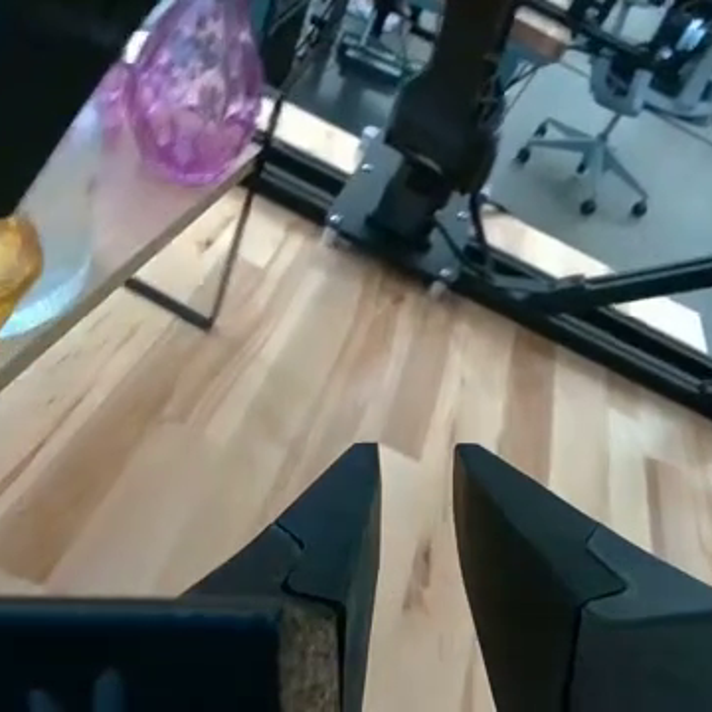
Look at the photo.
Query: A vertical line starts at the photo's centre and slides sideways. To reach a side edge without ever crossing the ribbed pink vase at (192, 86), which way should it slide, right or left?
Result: Right.
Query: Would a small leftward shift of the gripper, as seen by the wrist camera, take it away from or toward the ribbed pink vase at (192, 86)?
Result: Toward.
